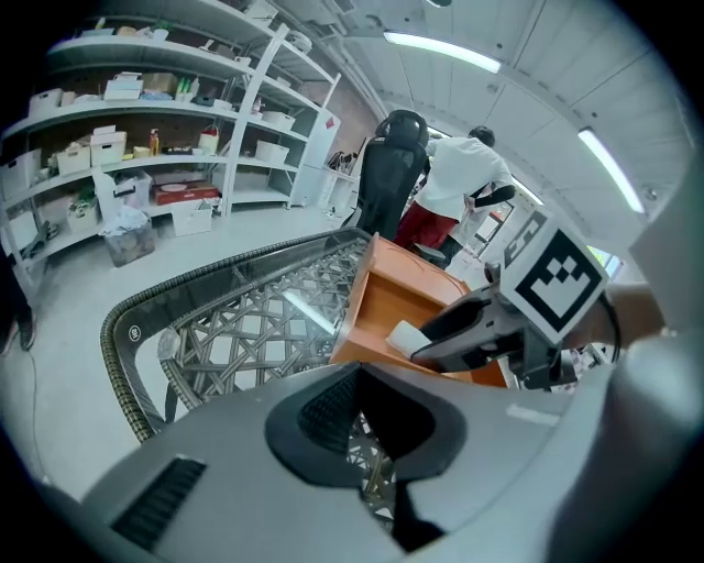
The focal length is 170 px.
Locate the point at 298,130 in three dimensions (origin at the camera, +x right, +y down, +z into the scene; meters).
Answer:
(-0.747, -2.011, 1.725)

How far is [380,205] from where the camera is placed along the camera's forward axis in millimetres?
799

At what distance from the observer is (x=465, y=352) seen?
12.3cm

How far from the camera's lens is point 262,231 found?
1.55m

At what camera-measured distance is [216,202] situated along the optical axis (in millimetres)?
1279

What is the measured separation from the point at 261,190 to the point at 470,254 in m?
5.37

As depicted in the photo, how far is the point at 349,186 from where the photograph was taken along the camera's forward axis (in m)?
3.42

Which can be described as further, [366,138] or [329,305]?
[366,138]

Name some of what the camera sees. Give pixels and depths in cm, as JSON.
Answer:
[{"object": "black chair", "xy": [391, 165], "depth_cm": 66.9}]

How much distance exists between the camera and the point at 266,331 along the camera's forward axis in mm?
171

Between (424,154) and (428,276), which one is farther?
(424,154)

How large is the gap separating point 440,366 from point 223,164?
2.55 m

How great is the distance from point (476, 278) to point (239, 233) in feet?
17.71

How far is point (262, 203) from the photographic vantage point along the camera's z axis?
2.02 m

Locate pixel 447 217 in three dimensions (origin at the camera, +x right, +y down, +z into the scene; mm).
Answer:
(653, -433, 1033)

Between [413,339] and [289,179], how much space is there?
2.58 meters

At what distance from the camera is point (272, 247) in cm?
27.1

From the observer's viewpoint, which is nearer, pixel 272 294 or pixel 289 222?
pixel 272 294
